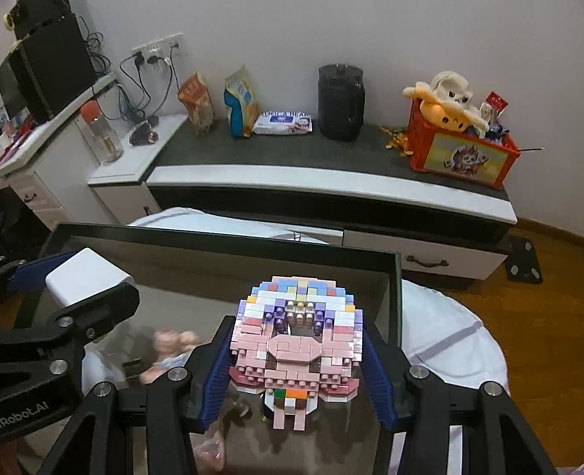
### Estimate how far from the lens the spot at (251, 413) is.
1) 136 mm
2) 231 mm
1)

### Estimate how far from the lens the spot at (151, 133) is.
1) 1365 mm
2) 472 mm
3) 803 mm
3)

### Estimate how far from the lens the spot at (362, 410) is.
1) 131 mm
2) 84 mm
1)

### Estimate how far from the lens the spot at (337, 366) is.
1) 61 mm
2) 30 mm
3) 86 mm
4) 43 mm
3)

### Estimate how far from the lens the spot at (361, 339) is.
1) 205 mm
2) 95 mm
2)

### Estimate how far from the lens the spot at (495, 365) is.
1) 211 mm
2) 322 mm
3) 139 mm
3)

